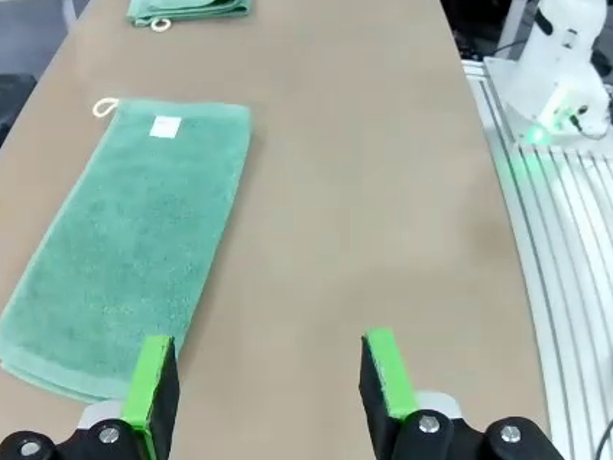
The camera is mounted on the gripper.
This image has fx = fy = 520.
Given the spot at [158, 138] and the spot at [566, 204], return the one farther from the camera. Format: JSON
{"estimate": "spot at [566, 204]"}

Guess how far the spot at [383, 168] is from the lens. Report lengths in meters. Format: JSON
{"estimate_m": 0.580}

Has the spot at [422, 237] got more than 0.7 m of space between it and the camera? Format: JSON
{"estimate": false}

